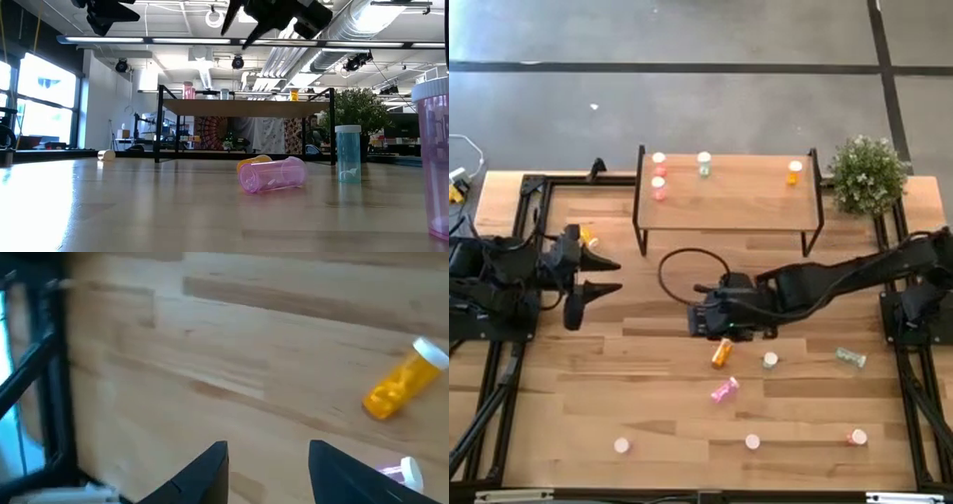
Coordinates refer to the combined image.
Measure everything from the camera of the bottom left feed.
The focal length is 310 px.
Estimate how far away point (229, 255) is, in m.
0.288
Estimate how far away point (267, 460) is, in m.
0.325
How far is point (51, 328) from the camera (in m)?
0.438
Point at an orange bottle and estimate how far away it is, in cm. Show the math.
Position in the image: (406, 380)
Opposite edges: (370, 415), (439, 346)
Size in the image = √((439 − 370)² + (415 − 346)²) = 98 px
Actual size ≈ 6.9 cm
Distance from the camera = focal length × actual size / size in the image = 310 × 6.9 / 98 = 21.8 cm
